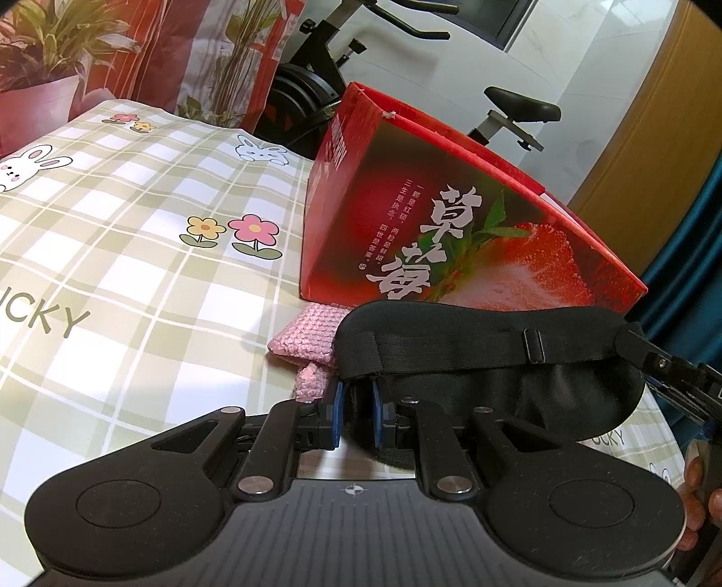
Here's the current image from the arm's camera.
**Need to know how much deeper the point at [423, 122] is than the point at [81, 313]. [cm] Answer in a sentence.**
The gap is 20.7cm.

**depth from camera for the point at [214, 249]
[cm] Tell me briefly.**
21.9cm or so.

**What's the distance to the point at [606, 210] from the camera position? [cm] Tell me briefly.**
63.3cm.

